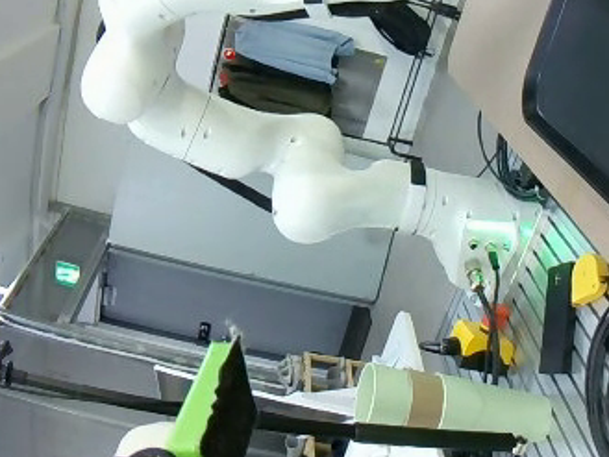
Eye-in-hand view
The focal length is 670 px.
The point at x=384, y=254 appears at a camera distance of 478.5 centimetres.
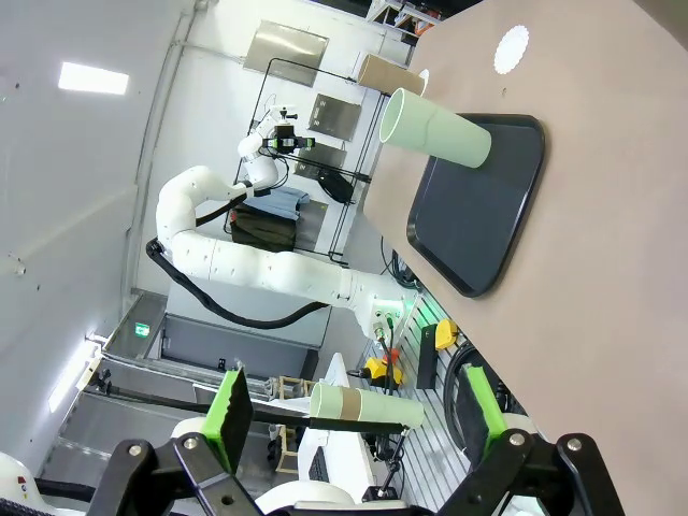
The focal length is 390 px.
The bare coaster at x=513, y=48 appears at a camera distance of 52.7 centimetres.
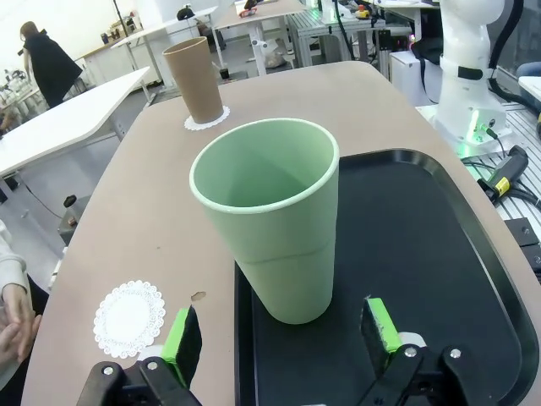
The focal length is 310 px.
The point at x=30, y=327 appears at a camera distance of 36.7 centimetres.
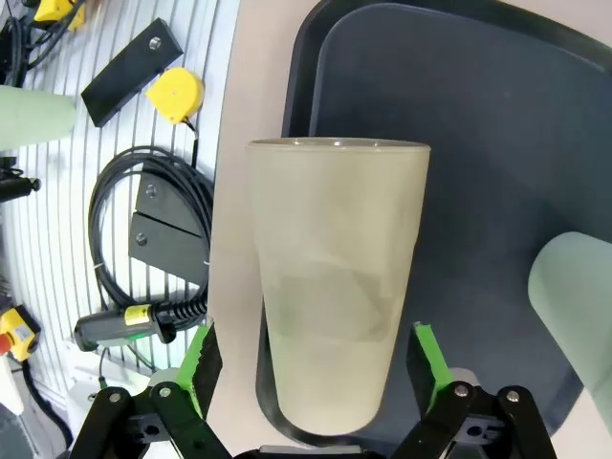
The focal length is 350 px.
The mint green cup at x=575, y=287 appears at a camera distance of 14.1 centimetres.
